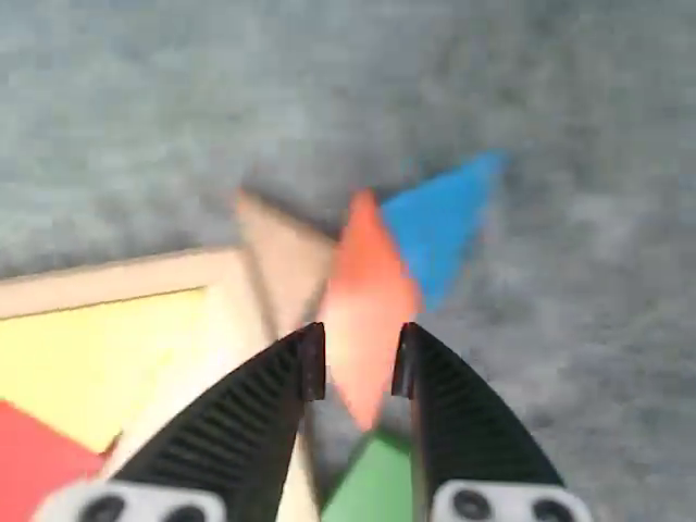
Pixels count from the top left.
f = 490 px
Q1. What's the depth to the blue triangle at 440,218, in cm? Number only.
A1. 13.3

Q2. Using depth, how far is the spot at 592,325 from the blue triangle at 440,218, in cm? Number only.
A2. 5.7

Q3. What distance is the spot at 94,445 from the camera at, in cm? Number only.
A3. 17.1

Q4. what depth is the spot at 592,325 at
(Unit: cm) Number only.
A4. 14.5

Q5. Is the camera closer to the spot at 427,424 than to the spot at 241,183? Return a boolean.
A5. True

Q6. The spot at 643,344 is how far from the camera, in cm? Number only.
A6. 14.5

